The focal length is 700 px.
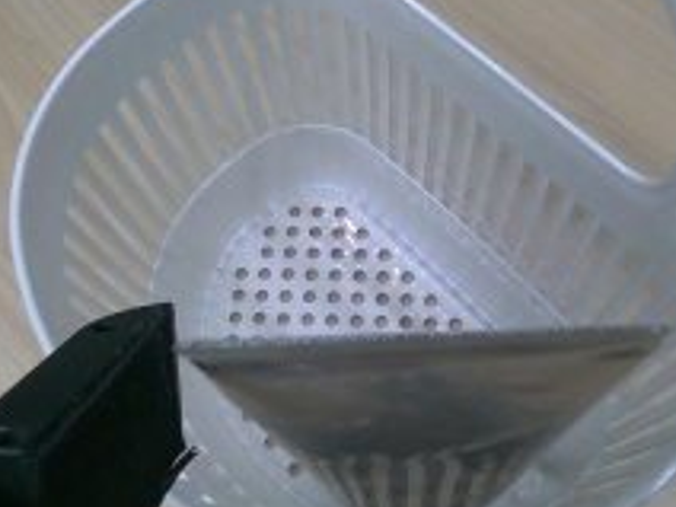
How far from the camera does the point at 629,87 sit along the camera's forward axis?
0.276 meters

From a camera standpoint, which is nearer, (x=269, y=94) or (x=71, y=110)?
(x=71, y=110)

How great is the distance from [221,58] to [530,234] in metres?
0.101

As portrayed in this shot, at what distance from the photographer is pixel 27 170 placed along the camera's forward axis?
158mm

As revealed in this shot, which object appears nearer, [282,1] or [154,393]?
[154,393]

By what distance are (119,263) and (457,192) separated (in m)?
0.100

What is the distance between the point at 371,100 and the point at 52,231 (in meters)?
0.101

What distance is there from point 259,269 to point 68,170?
91 millimetres

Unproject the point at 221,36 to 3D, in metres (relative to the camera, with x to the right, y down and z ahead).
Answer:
(-0.032, -0.060, 0.197)

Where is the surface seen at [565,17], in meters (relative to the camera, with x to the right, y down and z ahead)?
(0.097, -0.100, 0.294)

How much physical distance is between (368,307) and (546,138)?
0.103 metres

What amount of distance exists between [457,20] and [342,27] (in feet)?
0.404

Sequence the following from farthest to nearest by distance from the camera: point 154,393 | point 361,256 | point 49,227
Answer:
1. point 361,256
2. point 49,227
3. point 154,393

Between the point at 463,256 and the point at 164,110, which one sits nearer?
the point at 164,110

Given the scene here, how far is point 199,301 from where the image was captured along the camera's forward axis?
0.244 metres

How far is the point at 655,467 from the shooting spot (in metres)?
0.116

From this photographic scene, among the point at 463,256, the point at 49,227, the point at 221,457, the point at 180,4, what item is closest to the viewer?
the point at 49,227

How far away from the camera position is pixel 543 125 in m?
0.155

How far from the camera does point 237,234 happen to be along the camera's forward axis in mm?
256

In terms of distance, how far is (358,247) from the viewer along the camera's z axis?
25.2 cm

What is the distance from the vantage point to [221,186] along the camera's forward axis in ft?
0.789

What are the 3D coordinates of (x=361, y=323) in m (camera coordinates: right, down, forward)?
(0.009, 0.025, 0.242)

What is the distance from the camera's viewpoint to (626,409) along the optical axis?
175 mm
